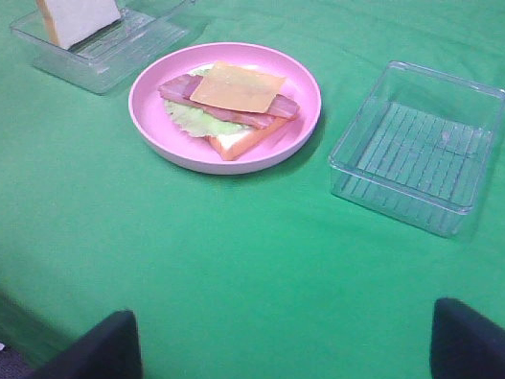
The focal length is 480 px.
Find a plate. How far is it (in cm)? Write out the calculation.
Pixel: (181, 149)
Edges: (129, 108), (320, 108)
Size in pixels = 320 − 129 = 191 px
Actual size ≈ 20.0 cm
Distance = focal length × actual size ÷ size in pixels = 480 × 20.0 ÷ 191 = 50.3 cm
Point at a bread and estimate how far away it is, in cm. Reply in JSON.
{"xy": [71, 19], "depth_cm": 59.1}
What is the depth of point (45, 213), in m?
0.441
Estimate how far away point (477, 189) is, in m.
0.442
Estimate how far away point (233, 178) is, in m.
0.477
